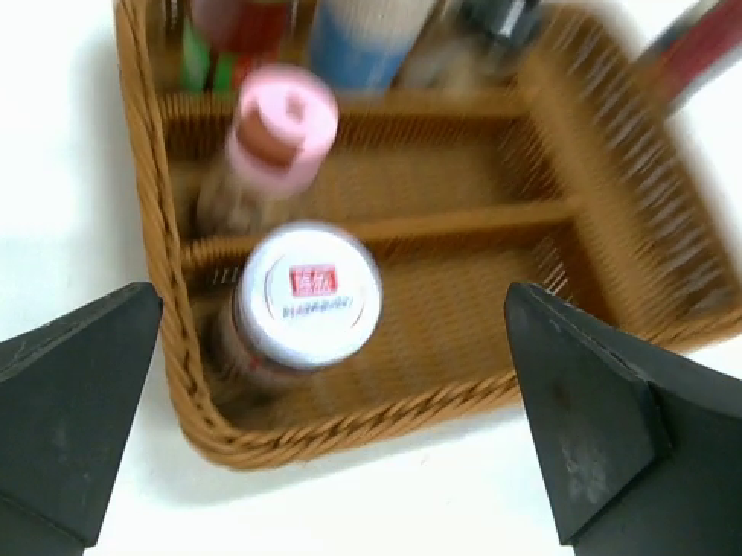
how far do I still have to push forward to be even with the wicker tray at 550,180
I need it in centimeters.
21
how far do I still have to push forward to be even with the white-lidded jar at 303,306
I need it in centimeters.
6
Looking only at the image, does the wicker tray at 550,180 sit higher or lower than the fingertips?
higher
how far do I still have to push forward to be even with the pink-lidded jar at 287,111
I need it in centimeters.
14
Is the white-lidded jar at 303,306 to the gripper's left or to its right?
left
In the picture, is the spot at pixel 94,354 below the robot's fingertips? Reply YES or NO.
YES
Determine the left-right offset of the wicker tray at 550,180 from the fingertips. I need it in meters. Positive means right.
+0.15
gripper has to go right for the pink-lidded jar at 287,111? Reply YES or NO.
NO
